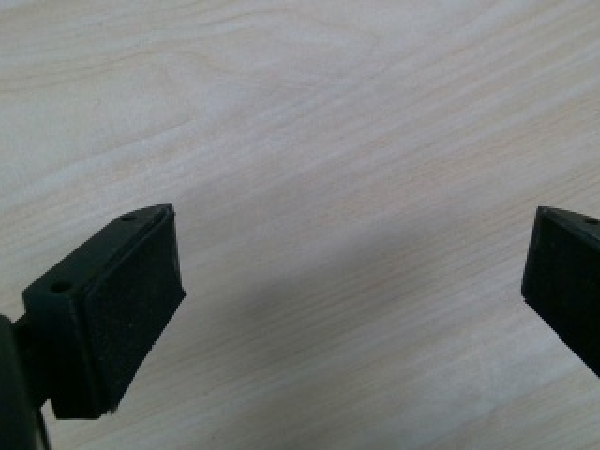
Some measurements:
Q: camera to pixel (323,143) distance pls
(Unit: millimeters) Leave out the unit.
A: 136
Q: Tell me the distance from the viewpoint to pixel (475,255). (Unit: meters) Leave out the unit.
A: 0.130
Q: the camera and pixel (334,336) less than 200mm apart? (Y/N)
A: Y
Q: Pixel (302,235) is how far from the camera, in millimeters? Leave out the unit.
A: 131
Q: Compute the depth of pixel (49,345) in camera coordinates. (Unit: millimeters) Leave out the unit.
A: 66
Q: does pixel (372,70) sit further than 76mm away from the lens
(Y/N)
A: Y
